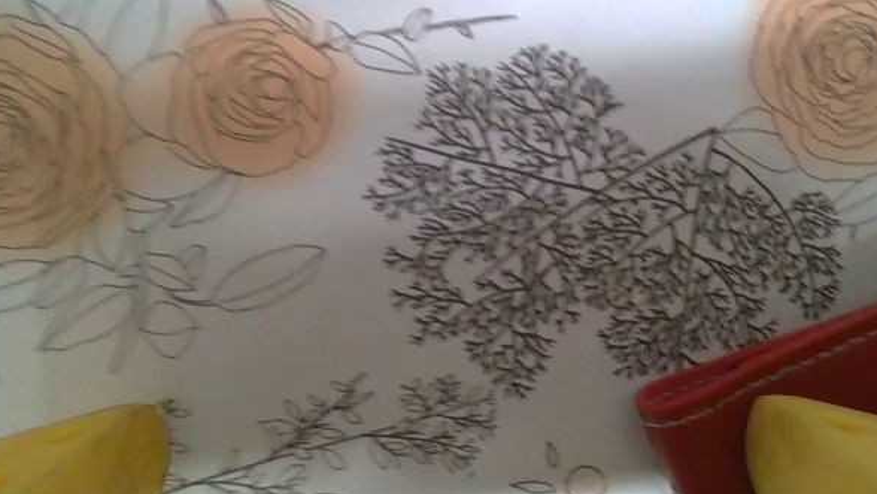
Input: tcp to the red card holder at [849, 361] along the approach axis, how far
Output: Something like 6 mm.
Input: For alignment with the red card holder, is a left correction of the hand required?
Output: no
